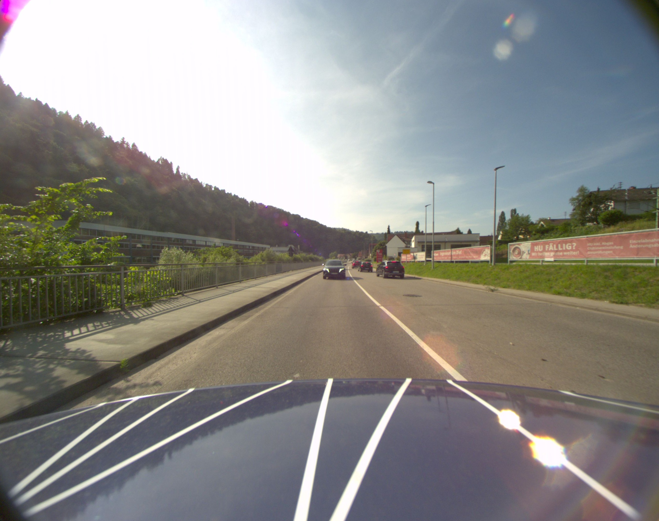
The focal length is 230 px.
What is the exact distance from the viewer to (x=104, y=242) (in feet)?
22.7

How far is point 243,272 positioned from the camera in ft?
46.7

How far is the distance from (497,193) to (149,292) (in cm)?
1807

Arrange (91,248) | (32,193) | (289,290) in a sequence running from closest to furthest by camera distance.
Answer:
(32,193) → (91,248) → (289,290)

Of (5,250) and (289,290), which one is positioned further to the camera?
(289,290)

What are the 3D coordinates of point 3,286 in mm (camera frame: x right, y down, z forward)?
(-5893, 414, 4164)

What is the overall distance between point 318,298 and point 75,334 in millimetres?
7247

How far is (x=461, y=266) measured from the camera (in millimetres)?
15376

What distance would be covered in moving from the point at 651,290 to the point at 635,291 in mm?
286

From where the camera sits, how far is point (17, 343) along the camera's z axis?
13.2 feet

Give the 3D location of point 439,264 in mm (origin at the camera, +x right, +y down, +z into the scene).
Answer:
(8683, 121, 18435)

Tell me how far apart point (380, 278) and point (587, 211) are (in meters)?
68.3

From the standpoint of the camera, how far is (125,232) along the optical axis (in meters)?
58.9

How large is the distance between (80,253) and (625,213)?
76342mm

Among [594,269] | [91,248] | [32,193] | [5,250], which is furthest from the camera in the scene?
[594,269]

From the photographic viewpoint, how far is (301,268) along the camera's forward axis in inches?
1291

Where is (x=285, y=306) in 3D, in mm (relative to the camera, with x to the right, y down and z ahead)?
(-1686, 1589, 8546)

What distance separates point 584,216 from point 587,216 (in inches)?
18.9

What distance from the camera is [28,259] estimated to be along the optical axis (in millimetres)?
4760

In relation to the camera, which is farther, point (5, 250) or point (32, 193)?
point (32, 193)

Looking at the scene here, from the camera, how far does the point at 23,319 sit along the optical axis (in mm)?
4490

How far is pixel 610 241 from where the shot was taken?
8.82 m

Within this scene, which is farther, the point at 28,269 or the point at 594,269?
the point at 594,269
